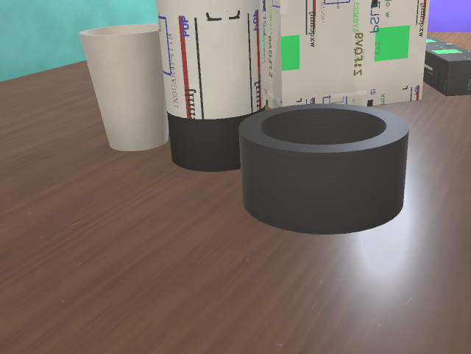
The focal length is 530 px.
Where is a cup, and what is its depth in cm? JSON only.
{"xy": [129, 84], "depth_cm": 41.6}
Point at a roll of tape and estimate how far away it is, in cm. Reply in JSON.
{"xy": [324, 172], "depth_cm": 28.0}
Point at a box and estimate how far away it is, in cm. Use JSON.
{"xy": [447, 68], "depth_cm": 54.9}
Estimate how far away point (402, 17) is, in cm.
51.1
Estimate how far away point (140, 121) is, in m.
0.432
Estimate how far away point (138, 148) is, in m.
0.443
